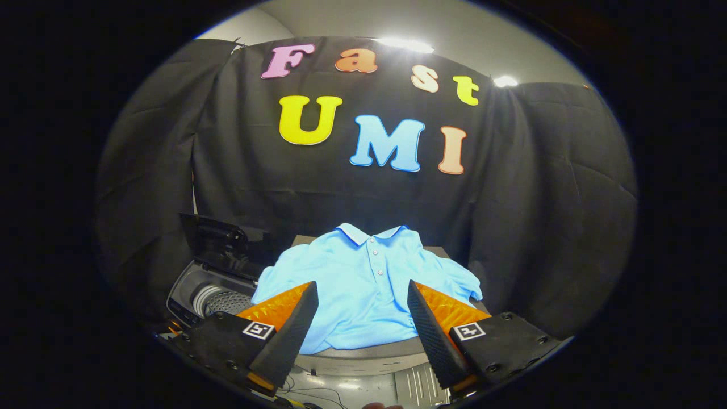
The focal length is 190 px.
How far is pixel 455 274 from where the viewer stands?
12.80 inches

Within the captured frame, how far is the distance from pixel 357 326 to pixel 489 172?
113.0 centimetres

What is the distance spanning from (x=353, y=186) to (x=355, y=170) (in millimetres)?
94

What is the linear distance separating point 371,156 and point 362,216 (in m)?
0.368

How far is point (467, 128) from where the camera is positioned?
88.2 cm

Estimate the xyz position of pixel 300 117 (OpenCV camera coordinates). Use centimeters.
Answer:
(-34.3, -54.2, 77.5)

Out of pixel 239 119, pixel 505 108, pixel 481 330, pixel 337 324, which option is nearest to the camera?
pixel 481 330

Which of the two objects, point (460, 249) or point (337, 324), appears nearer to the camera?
point (337, 324)

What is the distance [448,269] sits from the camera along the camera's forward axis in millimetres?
340

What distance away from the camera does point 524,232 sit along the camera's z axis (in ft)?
2.291

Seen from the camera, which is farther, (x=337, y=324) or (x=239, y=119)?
(x=239, y=119)

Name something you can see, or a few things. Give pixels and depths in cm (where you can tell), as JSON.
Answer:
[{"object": "washing machine", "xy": [218, 295]}, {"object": "counter", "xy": [363, 359]}, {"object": "blue shirt", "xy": [363, 289], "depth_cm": 28.1}]

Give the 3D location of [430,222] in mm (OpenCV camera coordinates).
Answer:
(359, 73, 1054)

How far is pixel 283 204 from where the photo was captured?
926 mm

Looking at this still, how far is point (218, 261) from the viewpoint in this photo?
436 millimetres

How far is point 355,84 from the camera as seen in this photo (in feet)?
2.419

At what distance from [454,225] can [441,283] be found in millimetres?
870

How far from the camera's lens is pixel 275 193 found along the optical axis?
0.893 meters
